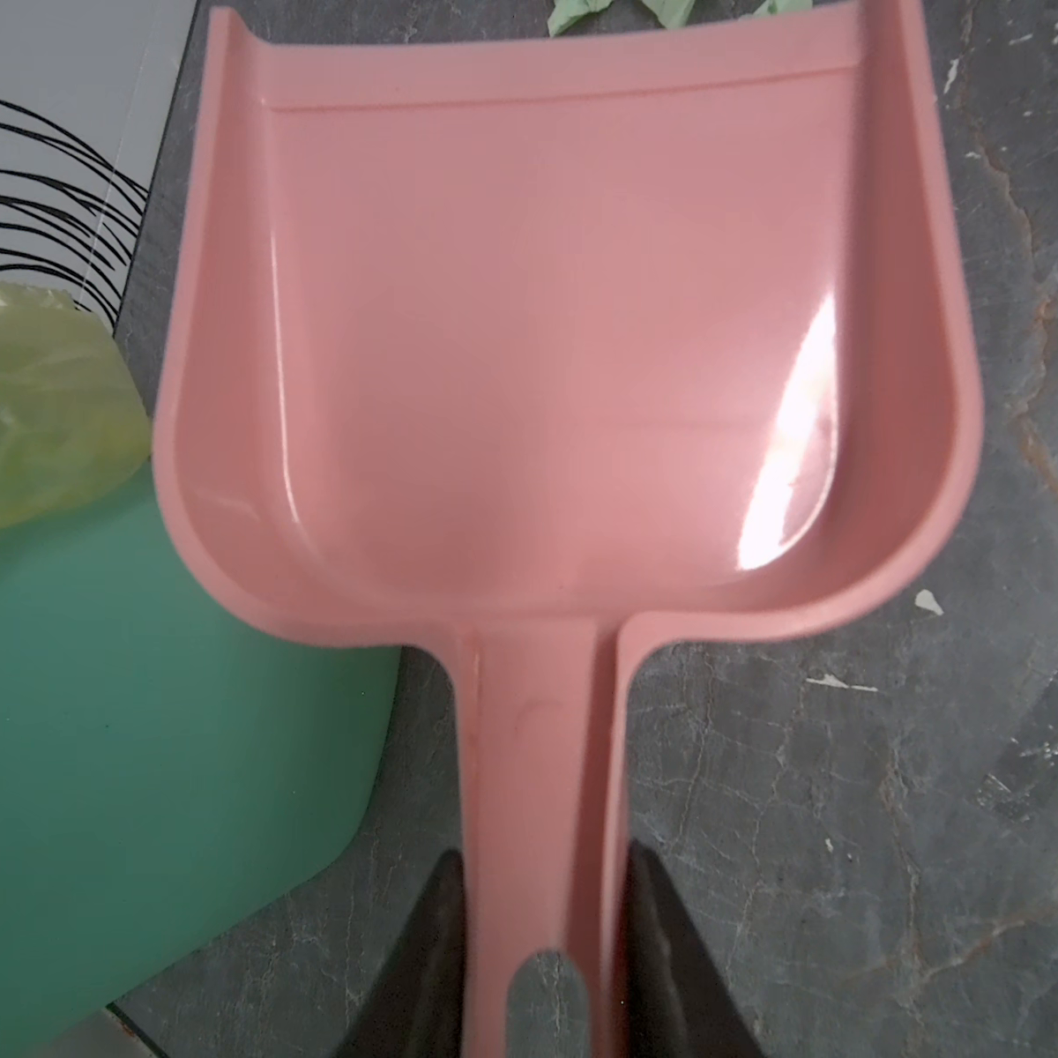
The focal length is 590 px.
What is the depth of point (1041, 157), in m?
0.23
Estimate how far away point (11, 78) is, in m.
0.42
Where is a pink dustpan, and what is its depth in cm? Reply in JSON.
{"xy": [570, 402], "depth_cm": 12.8}
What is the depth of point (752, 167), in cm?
12.6
